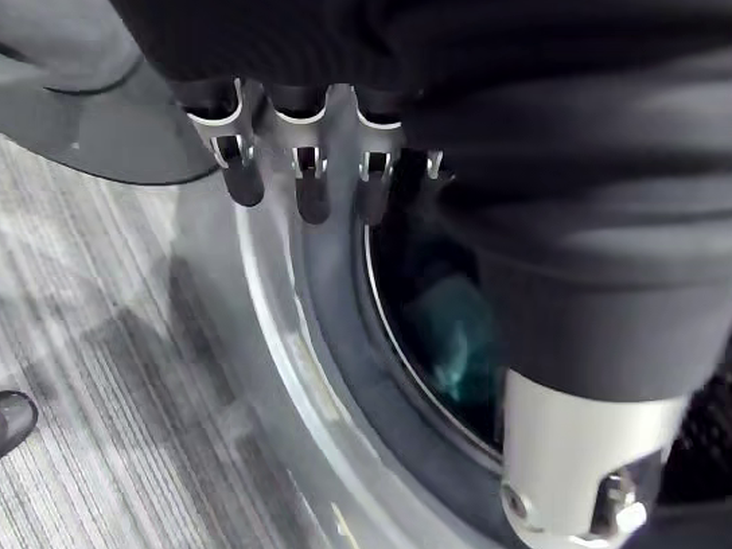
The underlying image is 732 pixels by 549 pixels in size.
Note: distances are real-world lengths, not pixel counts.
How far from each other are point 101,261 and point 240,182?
497 mm

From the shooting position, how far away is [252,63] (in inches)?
2.92

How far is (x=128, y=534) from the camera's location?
0.49 metres

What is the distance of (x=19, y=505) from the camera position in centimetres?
46.3

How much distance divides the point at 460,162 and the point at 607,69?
0.068 ft

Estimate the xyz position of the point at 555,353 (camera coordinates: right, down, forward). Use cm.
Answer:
(2.9, 1.2, 6.0)

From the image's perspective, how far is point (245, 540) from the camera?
528mm

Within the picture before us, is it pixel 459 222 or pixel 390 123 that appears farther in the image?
pixel 390 123

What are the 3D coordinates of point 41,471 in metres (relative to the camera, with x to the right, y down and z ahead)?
(-0.359, 0.218, 0.477)

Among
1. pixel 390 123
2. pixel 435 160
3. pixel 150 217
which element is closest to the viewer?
pixel 390 123

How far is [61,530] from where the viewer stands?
0.47 m

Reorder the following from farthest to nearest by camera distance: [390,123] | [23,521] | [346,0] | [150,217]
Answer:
1. [150,217]
2. [23,521]
3. [390,123]
4. [346,0]

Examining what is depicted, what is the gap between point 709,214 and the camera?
47 mm

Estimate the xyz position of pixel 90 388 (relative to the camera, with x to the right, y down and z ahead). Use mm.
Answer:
(-329, 136, 514)

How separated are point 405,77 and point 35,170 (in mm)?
665

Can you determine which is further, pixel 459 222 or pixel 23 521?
pixel 23 521

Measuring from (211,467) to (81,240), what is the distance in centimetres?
33.7

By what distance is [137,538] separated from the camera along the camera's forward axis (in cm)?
49.0

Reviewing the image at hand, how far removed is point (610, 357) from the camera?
5.6 cm

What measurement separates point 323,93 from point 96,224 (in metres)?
0.56

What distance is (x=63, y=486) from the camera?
1.577 feet

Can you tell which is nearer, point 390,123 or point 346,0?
point 346,0

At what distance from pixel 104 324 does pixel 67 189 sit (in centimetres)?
18.9
